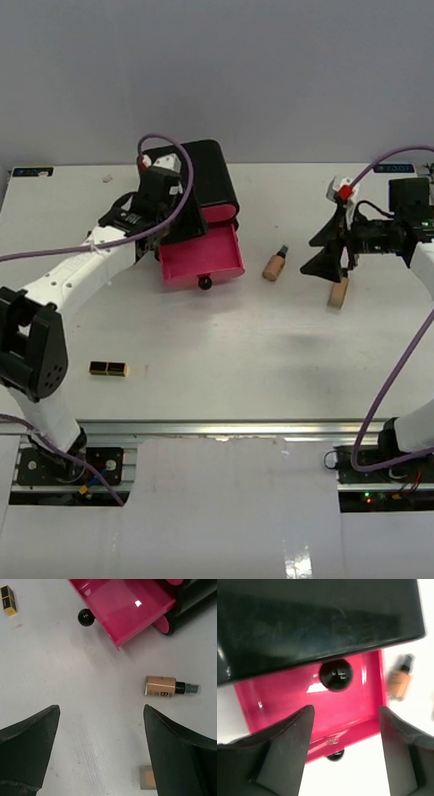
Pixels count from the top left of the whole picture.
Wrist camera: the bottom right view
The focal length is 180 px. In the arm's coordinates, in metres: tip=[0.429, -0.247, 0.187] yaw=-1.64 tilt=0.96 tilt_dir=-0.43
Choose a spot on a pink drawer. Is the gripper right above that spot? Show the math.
Pink drawer: at (355, 692)
Spot straight below the gripper: (315, 700)
Offset right in the picture ≈ 0.058 m
Offset up in the picture ≈ 0.010 m
Picture right, in the arm's axes = (cos(yaw), sin(yaw)) = (cos(-1.64), sin(-1.64)) = (-0.069, -0.998)
Picture up, in the arm's axes = (-sin(yaw), cos(yaw)) = (0.998, -0.069)
Move = offset right × picture right + offset up × picture up = 0.058 × (-0.069, -0.998) + 0.010 × (0.998, -0.069) = (0.006, -0.059) m
Target = tip + move = (0.429, -0.247) + (0.006, -0.059) = (0.435, -0.306) m
Length of the move = √(0.006² + (-0.059)²) = 0.059 m
Lined up (within 0.02 m)? 0.059 ≥ 0.02, so no
